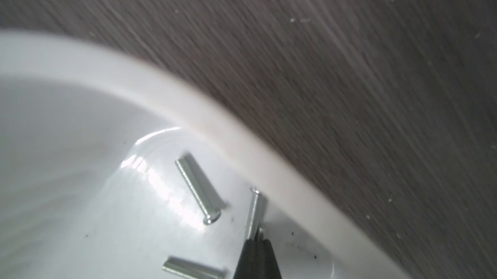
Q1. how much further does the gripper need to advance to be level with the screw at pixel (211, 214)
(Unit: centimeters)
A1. about 0.5cm

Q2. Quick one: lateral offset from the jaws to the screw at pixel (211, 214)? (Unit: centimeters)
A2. left 2.5cm

